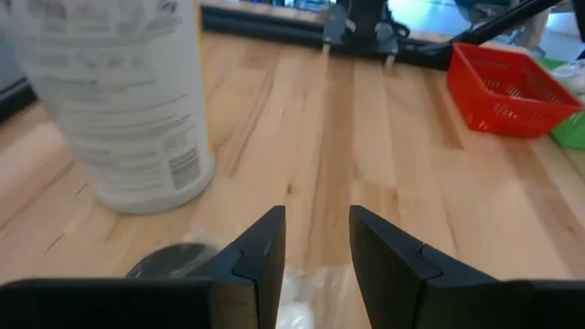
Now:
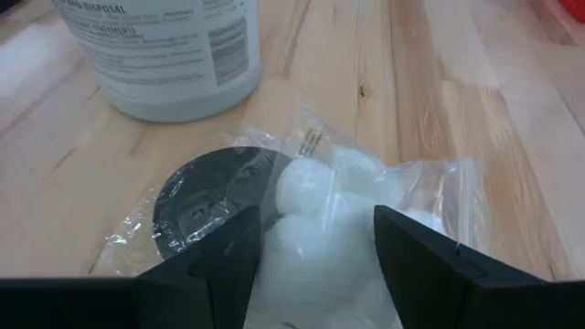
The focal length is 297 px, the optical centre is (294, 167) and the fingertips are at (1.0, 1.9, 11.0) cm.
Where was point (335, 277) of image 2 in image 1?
out of view
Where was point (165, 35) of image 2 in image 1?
[137, 164]
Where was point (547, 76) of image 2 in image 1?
[435, 177]
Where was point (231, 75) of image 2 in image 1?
[186, 182]
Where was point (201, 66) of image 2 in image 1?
[162, 180]
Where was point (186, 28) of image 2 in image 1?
[152, 160]
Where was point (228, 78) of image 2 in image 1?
[184, 184]
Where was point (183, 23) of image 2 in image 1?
[150, 157]
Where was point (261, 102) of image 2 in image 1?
[211, 199]
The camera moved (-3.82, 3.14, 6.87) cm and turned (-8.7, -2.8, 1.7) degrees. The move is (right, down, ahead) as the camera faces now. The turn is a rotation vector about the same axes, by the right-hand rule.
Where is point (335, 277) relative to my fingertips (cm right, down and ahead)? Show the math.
Same point in image 1: out of view, so can't triangulate
Estimated depth ≈ 9.9 cm
Right of the camera = (x - centre x) * depth / focal length = (335 - 294) * 9.9 / 297 = 1.4 cm
Down from the camera = (y - centre y) * depth / focal length = (277 - 167) * 9.9 / 297 = 3.7 cm
From the fingertips = (right, down, depth) - fingertips = (1.4, 3.7, 9.9) - (1.0, 1.9, 11.0) = (0.4, 1.8, -1.1) cm
Would closing now pinch that exact spot? maybe
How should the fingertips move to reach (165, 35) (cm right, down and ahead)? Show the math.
Same point in image 1: (137, 164)
Lens distortion: small
Corrected for the turn = (137, 164) rotated by (8.7, 2.8, -1.7) degrees = (153, 124)
Disparity in y = 124 - 35 = 89 px
Pixels from centre = 124 - 167 = -43 px
Depth = (focal length * move down - pixels from centre * move ahead) / disparity = (297 * 3.14 - (-43) * 6.87) / 89 = (932.58 - (-295.41)) / 89 = 1227.99 / 89 = 13.8 cm
Right of the camera = (x - centre x) * depth / focal length = (165 - 294) * 13.8 / 297 = -6.0 cm
Down from the camera = (y - centre y) * depth / focal length = (35 - 167) * 13.8 / 297 = -6.1 cm
From the fingertips = (right, down, depth) - fingertips = (-6.0, -6.1, 13.8) - (1.0, 1.9, 11.0) = (-7.0, -8.0, 2.8) cm
Would closing now pinch that exact spot? no
